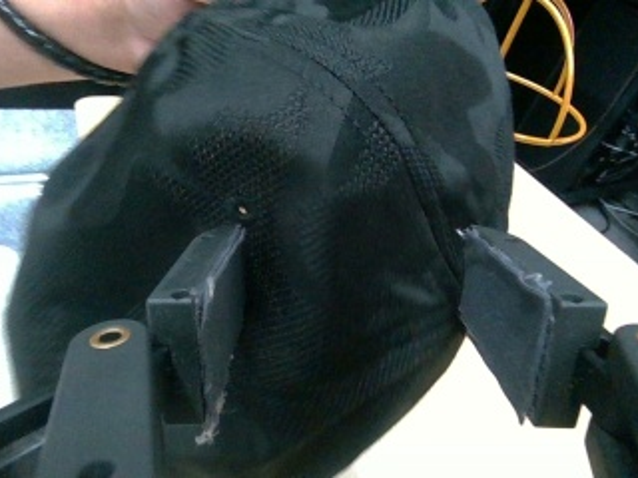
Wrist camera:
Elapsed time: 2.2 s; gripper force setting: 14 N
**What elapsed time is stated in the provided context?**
The stated elapsed time is 2.2 s.

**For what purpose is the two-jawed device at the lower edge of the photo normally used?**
It is normally used for grasping and holding objects.

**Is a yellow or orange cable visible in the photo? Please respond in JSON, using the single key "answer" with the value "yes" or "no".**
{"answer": "yes"}

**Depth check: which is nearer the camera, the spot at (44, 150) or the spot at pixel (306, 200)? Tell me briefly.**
The spot at pixel (306, 200), by the look of it.

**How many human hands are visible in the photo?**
There is one human hand visible in the photo.

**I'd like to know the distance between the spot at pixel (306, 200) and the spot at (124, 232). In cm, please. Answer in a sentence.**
I get 5.3 cm.

